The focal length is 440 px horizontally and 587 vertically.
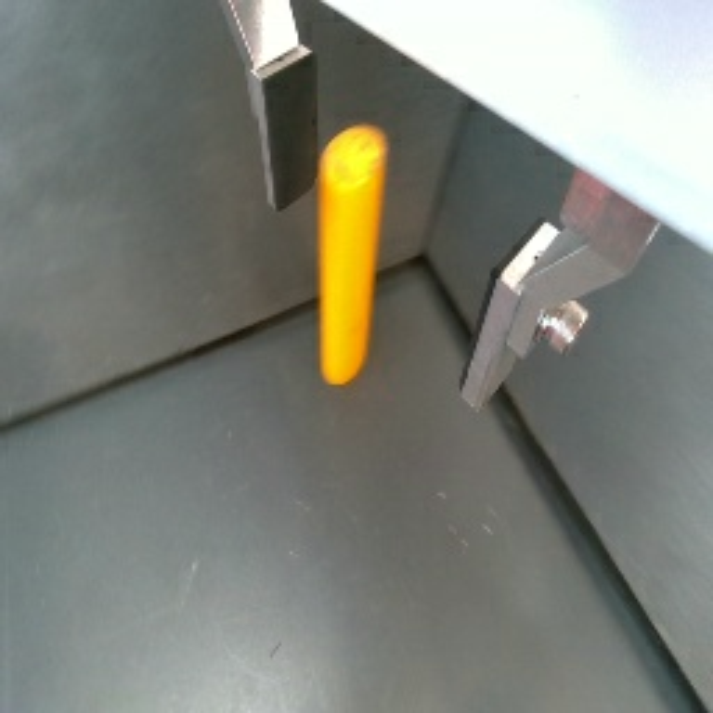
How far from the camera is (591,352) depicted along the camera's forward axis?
215mm

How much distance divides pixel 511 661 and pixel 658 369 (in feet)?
0.39

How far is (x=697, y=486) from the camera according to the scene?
0.598ft

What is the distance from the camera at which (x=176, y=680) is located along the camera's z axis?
0.582 feet

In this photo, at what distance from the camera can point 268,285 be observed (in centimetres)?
25.6

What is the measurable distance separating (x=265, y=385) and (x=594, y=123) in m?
0.20

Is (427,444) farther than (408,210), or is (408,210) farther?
(408,210)

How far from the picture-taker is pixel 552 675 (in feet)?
0.60

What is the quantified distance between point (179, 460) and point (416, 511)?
121 millimetres

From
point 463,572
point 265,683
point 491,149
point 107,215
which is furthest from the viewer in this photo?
point 491,149

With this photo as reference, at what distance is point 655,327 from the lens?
200mm

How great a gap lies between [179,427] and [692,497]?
0.790ft

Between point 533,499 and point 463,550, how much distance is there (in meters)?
0.04

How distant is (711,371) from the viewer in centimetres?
18.6

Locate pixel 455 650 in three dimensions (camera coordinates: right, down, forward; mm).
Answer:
(46, 94, 187)

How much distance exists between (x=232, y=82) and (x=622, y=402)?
0.23 m

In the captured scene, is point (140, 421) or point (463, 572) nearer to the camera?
point (463, 572)

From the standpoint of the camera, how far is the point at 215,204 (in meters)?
0.24

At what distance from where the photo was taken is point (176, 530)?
206mm

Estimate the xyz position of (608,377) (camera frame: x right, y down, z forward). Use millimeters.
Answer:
(125, 6, 208)

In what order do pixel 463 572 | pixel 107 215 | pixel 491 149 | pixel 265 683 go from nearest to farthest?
pixel 265 683, pixel 463 572, pixel 107 215, pixel 491 149

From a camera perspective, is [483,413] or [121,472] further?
[483,413]

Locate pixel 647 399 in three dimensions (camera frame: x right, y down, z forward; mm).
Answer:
(137, 14, 198)
